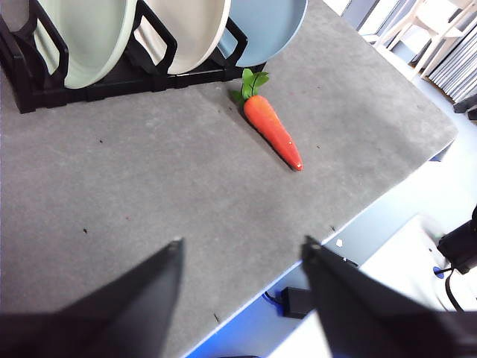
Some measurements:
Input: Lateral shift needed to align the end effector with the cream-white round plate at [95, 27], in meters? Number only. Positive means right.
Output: -0.178
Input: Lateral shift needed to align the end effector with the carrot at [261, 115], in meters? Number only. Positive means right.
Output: +0.027
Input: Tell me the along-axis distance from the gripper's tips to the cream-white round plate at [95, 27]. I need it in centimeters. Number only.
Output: 32.9
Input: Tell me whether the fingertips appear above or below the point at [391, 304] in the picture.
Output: above
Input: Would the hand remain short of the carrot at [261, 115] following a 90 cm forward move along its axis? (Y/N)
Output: N
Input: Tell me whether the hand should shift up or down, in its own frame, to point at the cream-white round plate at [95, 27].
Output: up
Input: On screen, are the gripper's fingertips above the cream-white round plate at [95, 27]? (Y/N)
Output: N
